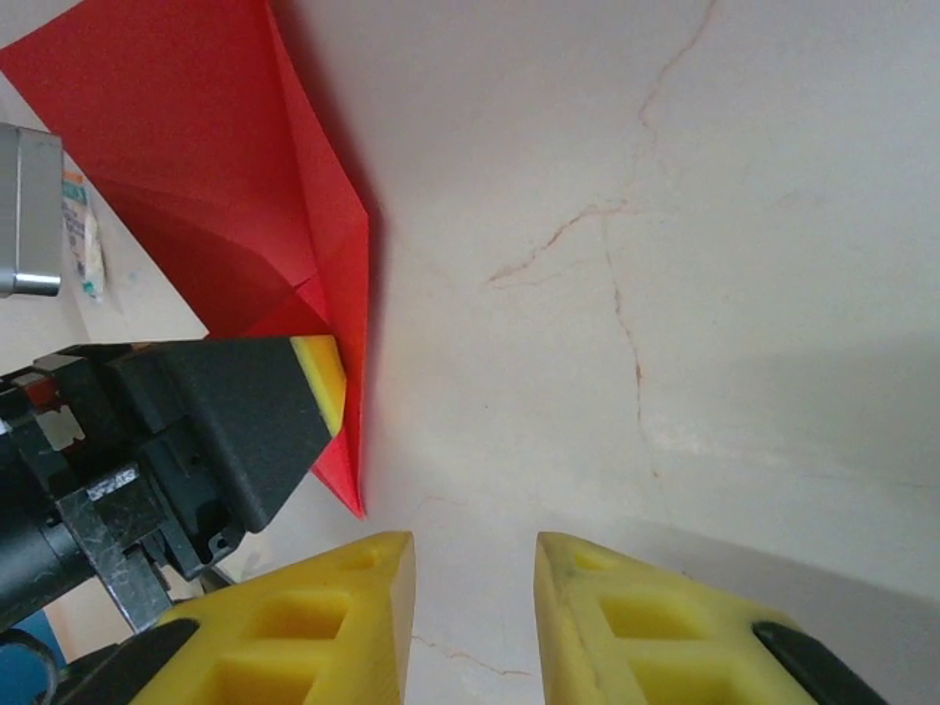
**Question:** From the gripper's perspective, how far above or below its aim is the plane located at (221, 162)?
**Answer:** Shift 4.2 cm up to line up.

**Question:** If the end effector travels 20 cm straight along where it's pointed, does it stop short of the plane?
**Answer:** no

**Question:** How far left/right must the TCP travel to sit in line with the plane?
**Answer:** Estimate: 8.7 cm left.

